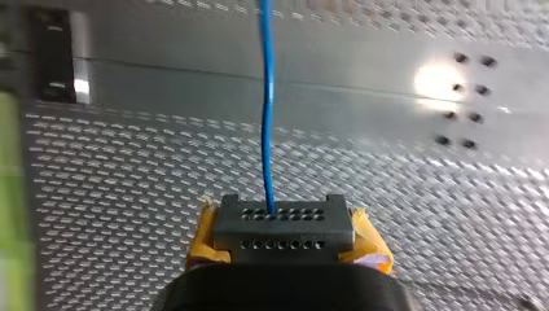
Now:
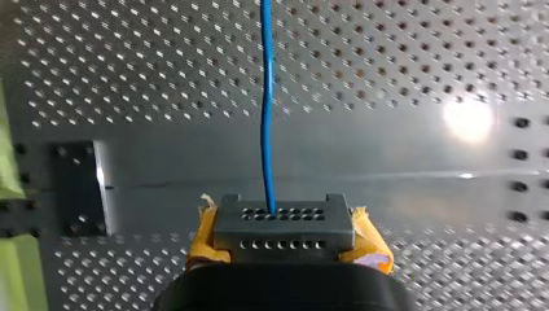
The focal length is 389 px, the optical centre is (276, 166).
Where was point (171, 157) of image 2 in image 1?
[148, 39]
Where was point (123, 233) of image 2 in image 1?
[98, 105]
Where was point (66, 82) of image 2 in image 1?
out of view
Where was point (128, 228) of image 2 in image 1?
[101, 101]
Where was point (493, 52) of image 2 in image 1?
out of view
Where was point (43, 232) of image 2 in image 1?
[18, 92]
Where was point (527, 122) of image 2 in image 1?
[467, 59]
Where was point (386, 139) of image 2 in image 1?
[347, 55]
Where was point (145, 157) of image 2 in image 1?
[124, 35]
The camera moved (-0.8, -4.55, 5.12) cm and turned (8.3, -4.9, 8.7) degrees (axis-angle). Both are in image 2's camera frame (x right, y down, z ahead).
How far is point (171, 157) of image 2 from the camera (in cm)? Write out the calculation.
In image 1: (148, 39)
Lens distortion: small
Without the rotation = (148, 39) rotated by (-8.3, 4.9, -8.7) degrees = (175, 118)
Disparity in y = 118 - 157 = -39 px
Pixels from centre = 118 - 166 = -48 px
Depth = (focal length × move down - pixels from centre × move ahead) / disparity = (389 × (-4.55) - (-48) × 5.12) / (-39) = (-1769.95 - (-245.76)) / (-39) = -1524.19 / (-39) = 39.1 cm
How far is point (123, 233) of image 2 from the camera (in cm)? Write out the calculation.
In image 1: (98, 105)
Lens distortion: small
Without the rotation = (98, 105) rotated by (-8.3, 4.9, -8.7) degrees = (135, 187)
Disparity in y = 187 - 233 = -46 px
Pixels from centre = 187 - 166 = 21 px
Depth = (focal length × move down - pixels from centre × move ahead) / disparity = (389 × (-4.55) - 21 × 5.12) / (-46) = (-1769.95 - 107.52) / (-46) = -1877.47 / (-46) = 40.8 cm
